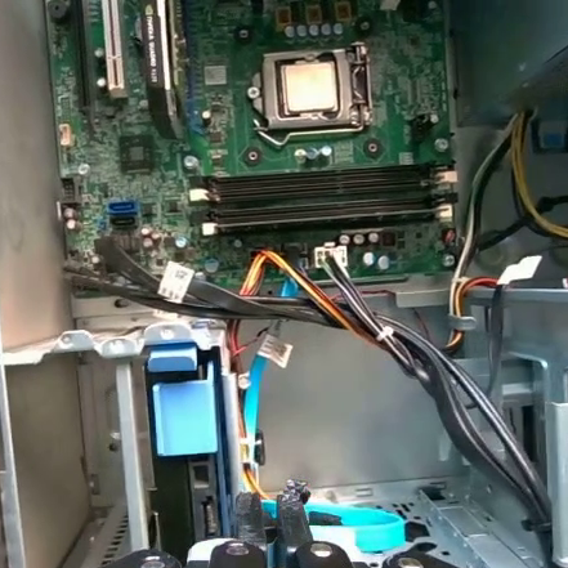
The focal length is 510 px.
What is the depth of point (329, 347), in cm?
34.4
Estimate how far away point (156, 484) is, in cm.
18.8
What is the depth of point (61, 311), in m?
0.306
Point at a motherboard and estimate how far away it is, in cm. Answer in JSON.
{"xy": [231, 129], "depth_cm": 31.6}
